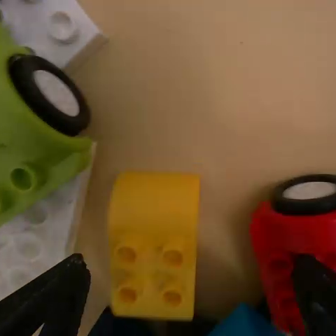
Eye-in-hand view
[request] Where do I need to move, side to side and up and down, to be pointing at the red wheeled block at (335, 245), in centimeters? No need to be exact. Just the number. Count right and down as positive.
[reply] [5, -1]
[request] What side-to-side motion aligns the claw with the green wheeled block at (20, 132), in centimeters? No need to be exact. Just the number. Count right as positive.
[reply] -5
[request] Looking through the gripper camera, what's the vertical distance between the gripper's aim line and the green wheeled block at (20, 132), in centimeters? No need to be exact. Just the number. Use signs: + is down.
[reply] -5
